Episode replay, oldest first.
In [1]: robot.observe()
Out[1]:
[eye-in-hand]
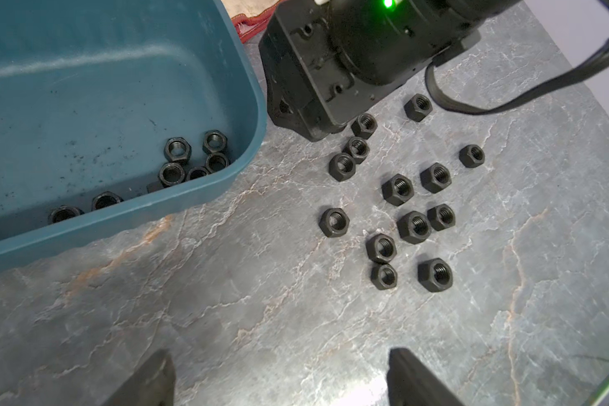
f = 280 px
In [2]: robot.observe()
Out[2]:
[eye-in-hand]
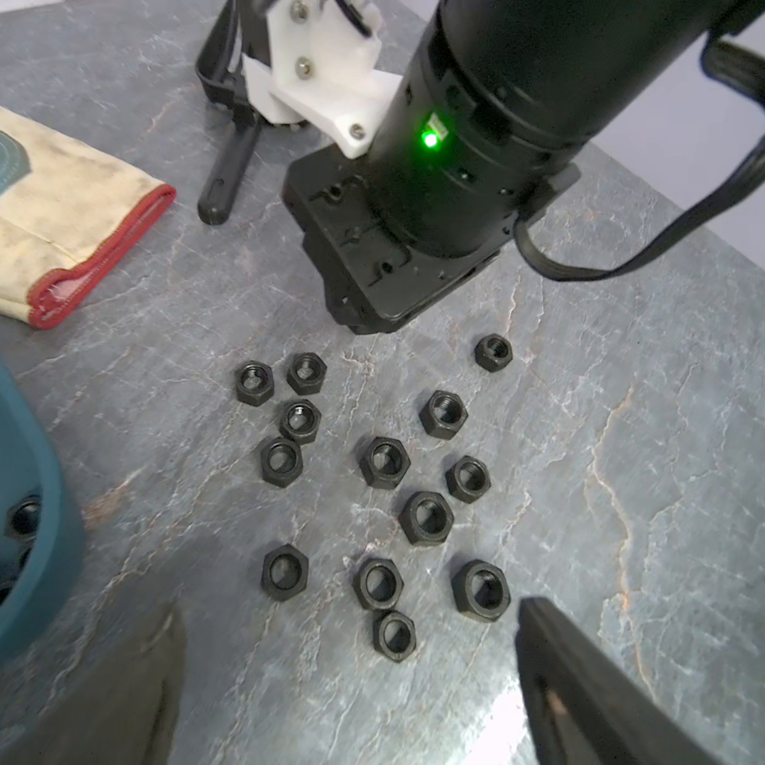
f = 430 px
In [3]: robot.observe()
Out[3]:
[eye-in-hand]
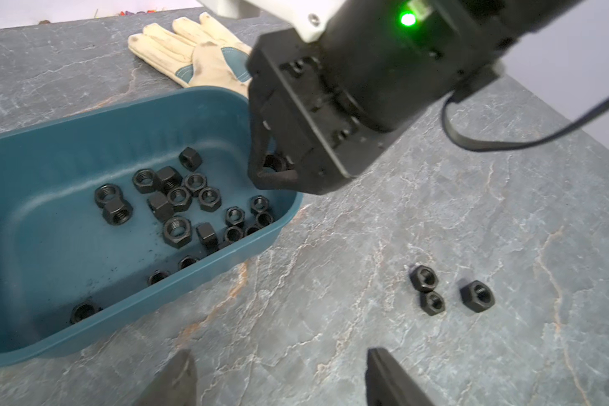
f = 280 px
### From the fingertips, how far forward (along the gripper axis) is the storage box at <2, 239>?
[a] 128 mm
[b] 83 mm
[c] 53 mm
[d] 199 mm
a

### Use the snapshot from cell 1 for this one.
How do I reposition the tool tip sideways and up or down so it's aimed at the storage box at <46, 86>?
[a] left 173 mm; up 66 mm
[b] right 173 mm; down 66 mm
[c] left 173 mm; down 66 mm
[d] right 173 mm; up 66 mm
a

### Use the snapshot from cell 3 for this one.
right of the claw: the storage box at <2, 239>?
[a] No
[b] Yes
a

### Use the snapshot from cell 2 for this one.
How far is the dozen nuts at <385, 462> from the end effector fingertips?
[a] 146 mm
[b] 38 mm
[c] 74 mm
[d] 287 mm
a

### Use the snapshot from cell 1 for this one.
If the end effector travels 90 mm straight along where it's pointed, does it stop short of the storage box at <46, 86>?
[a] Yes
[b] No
a

